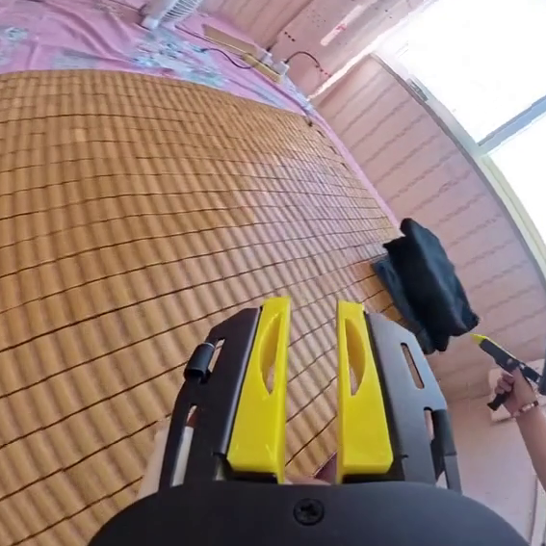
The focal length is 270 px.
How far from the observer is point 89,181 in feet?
1.06

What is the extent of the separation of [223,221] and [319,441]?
1.138 feet

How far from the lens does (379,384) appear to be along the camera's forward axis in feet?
0.24

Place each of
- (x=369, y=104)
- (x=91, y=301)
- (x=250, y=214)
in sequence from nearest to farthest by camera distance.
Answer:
1. (x=91, y=301)
2. (x=250, y=214)
3. (x=369, y=104)

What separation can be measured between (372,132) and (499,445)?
180.3 cm

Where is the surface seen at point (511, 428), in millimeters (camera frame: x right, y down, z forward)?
(1117, 730, 809)

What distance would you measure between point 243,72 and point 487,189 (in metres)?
1.24

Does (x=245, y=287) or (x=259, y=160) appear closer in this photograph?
(x=245, y=287)

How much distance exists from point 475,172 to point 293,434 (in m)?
1.46

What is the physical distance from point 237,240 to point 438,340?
0.52 meters

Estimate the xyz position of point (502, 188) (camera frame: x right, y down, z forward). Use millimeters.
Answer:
(1207, -499, 1082)

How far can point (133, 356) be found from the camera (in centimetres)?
25.1

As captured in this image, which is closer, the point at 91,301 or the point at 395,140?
the point at 91,301

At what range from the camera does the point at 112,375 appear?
230 millimetres

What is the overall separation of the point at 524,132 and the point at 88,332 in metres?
1.87

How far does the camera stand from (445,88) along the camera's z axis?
1.18 meters

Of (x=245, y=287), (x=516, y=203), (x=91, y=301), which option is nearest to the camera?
(x=91, y=301)

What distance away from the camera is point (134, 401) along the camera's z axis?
228 mm

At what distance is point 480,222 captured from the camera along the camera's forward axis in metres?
1.12

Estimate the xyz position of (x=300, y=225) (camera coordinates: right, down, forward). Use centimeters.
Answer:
(5.4, -9.5, 53.5)

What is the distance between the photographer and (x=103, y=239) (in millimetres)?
298

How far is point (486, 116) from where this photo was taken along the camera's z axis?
41.87 inches

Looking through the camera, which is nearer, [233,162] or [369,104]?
[233,162]
